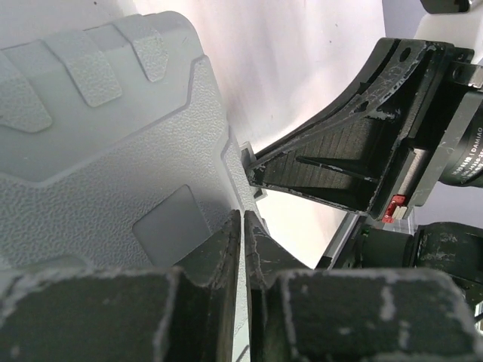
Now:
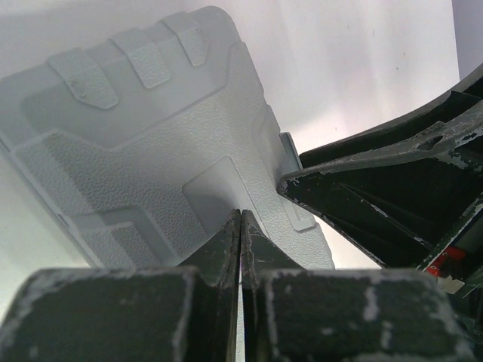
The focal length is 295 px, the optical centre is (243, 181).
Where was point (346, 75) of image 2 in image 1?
[278, 57]
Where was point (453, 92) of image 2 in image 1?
moved
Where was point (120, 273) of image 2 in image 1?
on the gripper
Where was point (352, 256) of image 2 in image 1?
[298, 246]
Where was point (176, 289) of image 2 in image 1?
on the gripper
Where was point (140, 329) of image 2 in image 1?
on the gripper
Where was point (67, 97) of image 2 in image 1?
out of view
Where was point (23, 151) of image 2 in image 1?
out of view
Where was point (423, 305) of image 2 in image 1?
on the gripper
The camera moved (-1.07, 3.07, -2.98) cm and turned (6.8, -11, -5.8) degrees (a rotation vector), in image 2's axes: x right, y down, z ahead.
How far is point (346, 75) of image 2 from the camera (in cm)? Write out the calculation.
Same point in image 1: (278, 57)
Lens distortion: small
With the camera's turn undone = (278, 57) rotated by (-6.8, 11, 5.8) degrees = (346, 99)
Parallax in y = 99 - 75 = 24 px
Pixels from centre = 99 - 181 = -82 px
Depth = (focal length * move down - pixels from centre * move ahead) / parallax = (295 * 3.07 - (-82) * (-2.98)) / 24 = (905.65 - 244.36) / 24 = 661.29 / 24 = 27.6 cm
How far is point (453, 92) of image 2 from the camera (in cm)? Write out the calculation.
Same point in image 1: it moved, so can't triangulate
Depth by eye ~ 13.5 cm
